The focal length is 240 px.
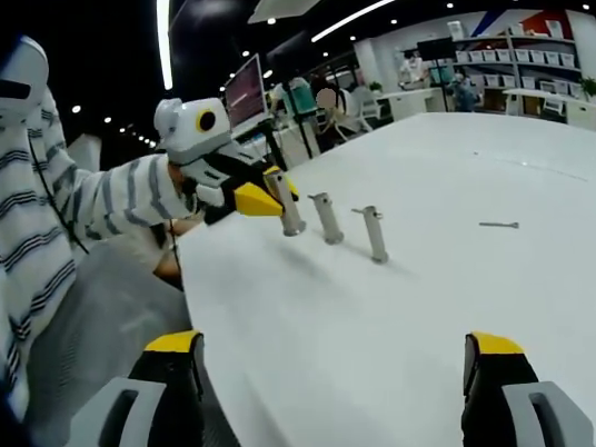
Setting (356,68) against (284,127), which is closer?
(284,127)

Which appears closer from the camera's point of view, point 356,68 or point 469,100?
point 469,100

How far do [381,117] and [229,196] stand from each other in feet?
12.029

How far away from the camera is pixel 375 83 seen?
3.507 m

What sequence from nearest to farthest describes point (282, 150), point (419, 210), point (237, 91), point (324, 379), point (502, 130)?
point (324, 379) → point (419, 210) → point (502, 130) → point (237, 91) → point (282, 150)

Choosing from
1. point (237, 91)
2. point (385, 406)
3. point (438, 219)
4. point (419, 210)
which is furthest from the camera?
point (237, 91)

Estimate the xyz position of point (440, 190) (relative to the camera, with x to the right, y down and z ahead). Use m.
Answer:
(0.217, -0.053, 0.315)

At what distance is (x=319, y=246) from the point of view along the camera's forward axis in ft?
1.014

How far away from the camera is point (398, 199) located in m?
0.339

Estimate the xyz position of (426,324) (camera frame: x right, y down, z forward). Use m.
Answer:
(0.100, 0.080, 0.156)

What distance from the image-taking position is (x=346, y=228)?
32.3cm

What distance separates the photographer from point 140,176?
0.935 feet

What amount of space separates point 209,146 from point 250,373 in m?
0.241

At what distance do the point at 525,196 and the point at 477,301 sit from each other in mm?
213

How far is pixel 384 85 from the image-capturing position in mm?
4786

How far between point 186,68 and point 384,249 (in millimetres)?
4744

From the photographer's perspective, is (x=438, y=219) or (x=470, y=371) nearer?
(x=470, y=371)

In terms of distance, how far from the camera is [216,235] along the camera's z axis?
0.486m

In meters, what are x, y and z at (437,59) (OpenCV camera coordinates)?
(1.988, -2.540, 2.477)

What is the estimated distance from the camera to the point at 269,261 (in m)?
0.322

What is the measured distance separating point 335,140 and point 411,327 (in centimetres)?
241.8

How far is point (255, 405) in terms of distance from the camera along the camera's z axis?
0.485ft

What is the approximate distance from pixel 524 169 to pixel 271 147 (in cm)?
90.4
